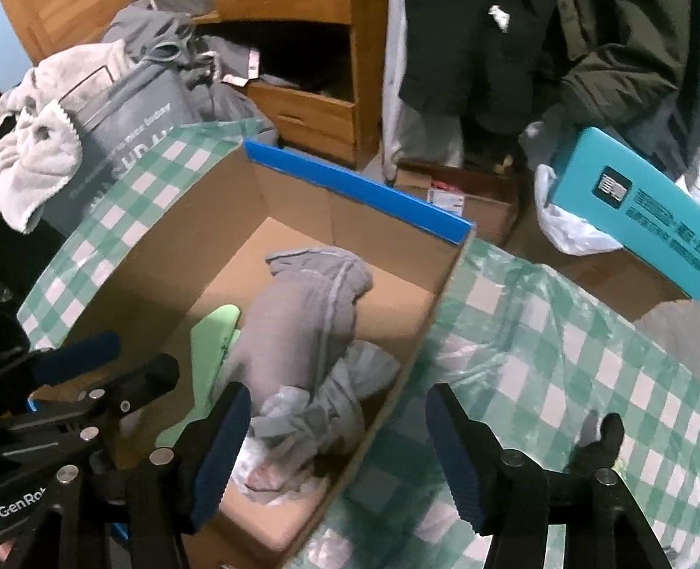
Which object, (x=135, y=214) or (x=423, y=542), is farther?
(x=135, y=214)

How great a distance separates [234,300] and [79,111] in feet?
1.31

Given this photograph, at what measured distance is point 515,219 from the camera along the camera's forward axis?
25.48 inches

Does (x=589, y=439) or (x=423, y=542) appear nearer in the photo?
(x=423, y=542)

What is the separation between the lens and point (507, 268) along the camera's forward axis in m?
0.32

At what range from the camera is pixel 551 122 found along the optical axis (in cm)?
38.9

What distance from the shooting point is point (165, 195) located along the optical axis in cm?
41.8

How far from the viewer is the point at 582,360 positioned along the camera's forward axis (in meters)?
0.28

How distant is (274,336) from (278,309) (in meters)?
0.02

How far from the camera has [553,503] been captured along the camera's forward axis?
0.06 meters

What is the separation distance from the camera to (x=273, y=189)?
0.34 m

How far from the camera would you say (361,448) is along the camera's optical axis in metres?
0.16

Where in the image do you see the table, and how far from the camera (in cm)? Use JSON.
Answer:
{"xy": [575, 346], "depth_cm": 28.4}

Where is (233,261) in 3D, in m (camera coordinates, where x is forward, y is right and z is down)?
(0.359, -0.127, -0.026)

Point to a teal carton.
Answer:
(648, 212)

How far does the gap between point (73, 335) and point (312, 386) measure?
0.20 metres

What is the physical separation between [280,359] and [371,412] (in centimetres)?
8.1

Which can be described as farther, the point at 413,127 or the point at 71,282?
the point at 413,127

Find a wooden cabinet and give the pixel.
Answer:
(287,7)

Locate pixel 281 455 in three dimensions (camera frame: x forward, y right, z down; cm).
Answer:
(20.0, -4.4, 11.1)
